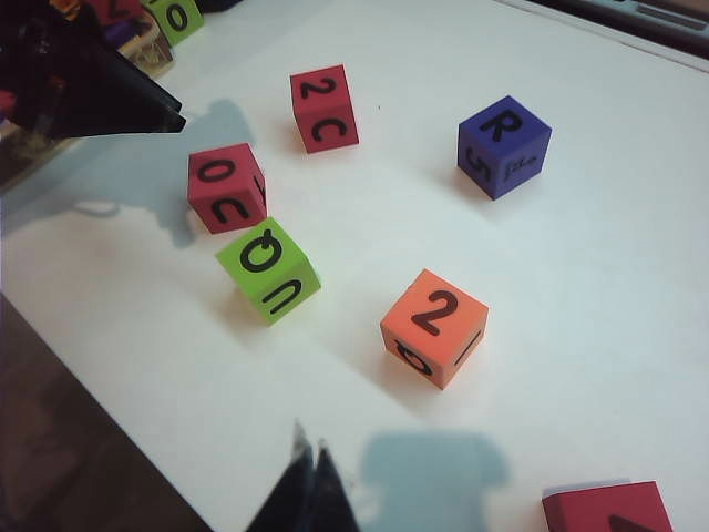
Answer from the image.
**Question:** If I wanted my jaws lined up with the lime-green block @ 267,265, how far would I slide sideways? Roughly is fine.
**Answer:** Left: 63 mm

**Question:** Side of the orange block @ 434,326 with respect to the end effector: left or right?
**Answer:** Right

**Question:** Check the distance from my fingertips to the red cube @ 324,113. Roughly is fine.
**Answer:** 382 mm

**Question:** Robot, how far forward along the gripper's axis is the orange block @ 434,326 from your fingertips? Roughly is fine.
**Answer:** 192 mm

